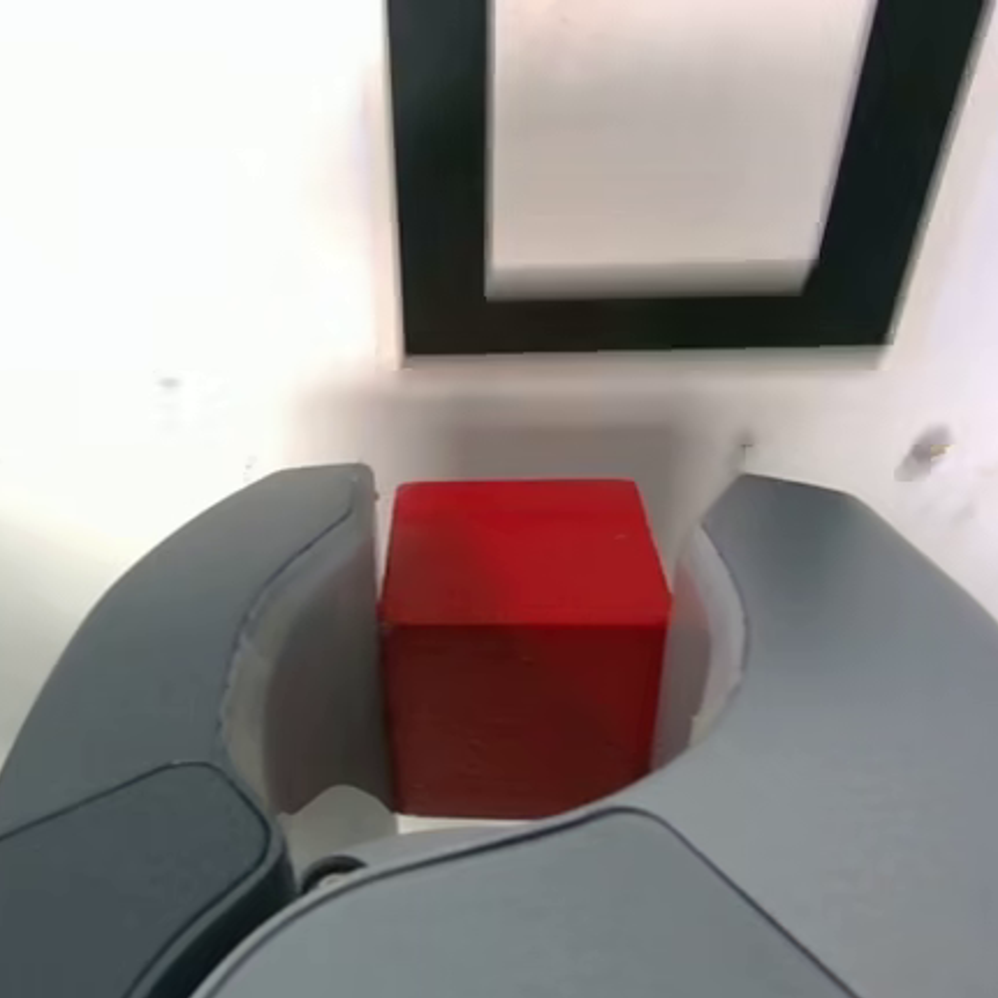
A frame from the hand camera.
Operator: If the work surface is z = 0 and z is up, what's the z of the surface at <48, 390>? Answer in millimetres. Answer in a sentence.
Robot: Its height is 0 mm.
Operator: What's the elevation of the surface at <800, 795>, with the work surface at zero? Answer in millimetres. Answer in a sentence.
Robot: It's 132 mm up.
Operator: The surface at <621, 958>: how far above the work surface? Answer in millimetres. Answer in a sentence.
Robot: Its height is 145 mm.
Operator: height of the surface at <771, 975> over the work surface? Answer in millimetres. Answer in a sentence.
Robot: It's 146 mm up.
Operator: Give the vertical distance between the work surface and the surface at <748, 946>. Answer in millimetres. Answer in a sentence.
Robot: Its height is 144 mm.
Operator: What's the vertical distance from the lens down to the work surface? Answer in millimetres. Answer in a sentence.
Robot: The camera is at 176 mm.
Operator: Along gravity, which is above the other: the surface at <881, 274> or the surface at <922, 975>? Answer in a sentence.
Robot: The surface at <922, 975> is higher.
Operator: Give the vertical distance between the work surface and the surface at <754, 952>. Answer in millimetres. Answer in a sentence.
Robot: It's 144 mm up.
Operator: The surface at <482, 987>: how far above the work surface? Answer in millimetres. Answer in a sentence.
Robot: It's 147 mm up.
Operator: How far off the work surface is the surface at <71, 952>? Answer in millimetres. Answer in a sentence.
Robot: It's 144 mm up.
